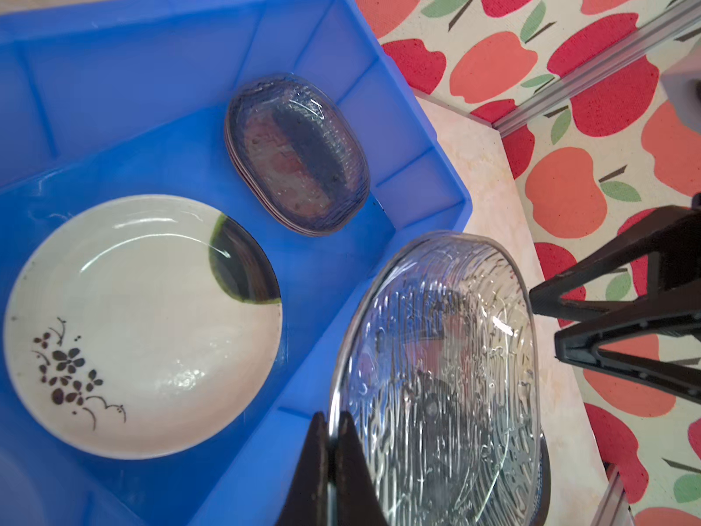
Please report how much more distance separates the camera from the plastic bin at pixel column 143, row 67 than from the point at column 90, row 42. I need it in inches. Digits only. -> 1.4
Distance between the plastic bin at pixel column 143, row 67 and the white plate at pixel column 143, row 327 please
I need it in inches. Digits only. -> 5.8
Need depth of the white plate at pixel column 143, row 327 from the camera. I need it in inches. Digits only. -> 7.2
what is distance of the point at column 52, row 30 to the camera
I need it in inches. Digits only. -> 4.5
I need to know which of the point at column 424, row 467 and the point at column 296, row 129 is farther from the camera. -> point at column 296, row 129
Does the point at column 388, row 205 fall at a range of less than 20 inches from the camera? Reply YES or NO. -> YES
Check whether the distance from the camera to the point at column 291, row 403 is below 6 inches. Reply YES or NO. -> NO
